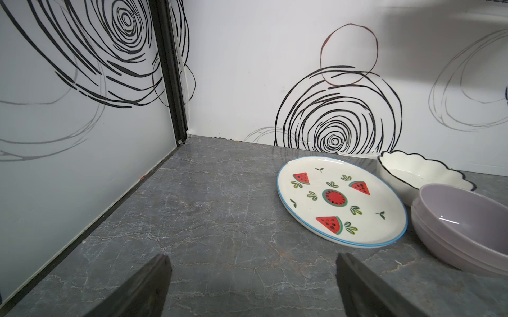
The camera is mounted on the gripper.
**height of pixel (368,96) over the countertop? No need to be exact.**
0.13 m.

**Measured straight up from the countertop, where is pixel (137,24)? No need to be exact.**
0.24 m.

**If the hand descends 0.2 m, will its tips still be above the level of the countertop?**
No.

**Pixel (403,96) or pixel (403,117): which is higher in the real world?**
Pixel (403,96).

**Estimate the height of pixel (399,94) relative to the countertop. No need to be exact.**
0.14 m.

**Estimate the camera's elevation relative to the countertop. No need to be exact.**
0.22 m.

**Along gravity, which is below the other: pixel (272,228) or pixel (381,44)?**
Pixel (272,228).

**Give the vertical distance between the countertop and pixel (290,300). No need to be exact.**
0.00 m.

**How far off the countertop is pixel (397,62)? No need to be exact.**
0.20 m.

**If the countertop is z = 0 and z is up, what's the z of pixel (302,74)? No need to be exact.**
0.16 m.

